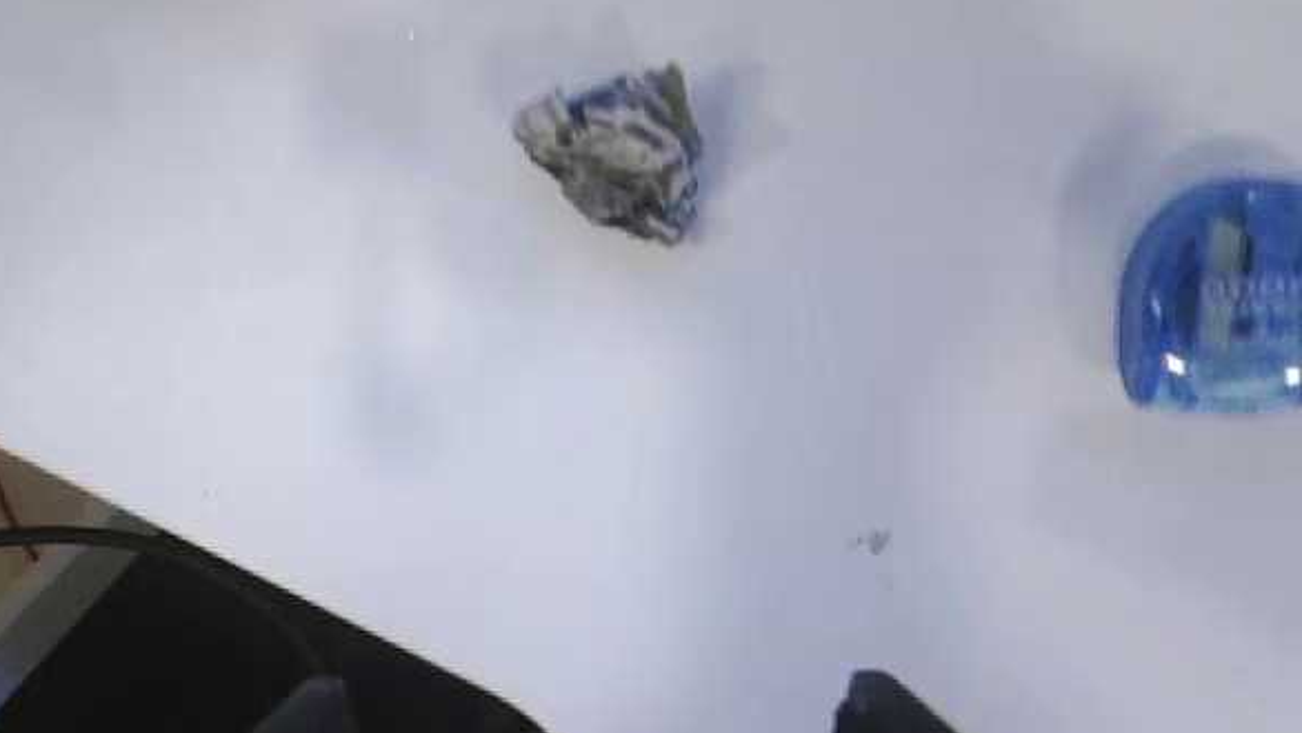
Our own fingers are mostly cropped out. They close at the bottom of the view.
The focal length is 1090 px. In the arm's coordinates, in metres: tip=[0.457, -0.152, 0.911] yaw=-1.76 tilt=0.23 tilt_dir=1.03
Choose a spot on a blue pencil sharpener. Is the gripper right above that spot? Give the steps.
Blue pencil sharpener: pixel (1209, 296)
Spot straight below the gripper: (695, 411)
Gap right in the image ≈ 0.089 m
Gap up in the image ≈ 0.030 m
Image right, in the arm's axes = (cos(yaw), sin(yaw)) = (cos(-1.76), sin(-1.76)) = (-0.188, -0.982)
Image up, in the arm's axes = (-sin(yaw), cos(yaw)) = (0.982, -0.188)
Move = gap right × image right + gap up × image up = 0.089 × (-0.188, -0.982) + 0.030 × (0.982, -0.188) = (0.013, -0.093) m
Goal = tip + move = (0.457, -0.152) + (0.013, -0.093) = (0.470, -0.245) m
Length of the move = √(0.013² + (-0.093)²) = 0.094 m
Lined up (within 0.02 m)? 0.094 ≥ 0.02, so no
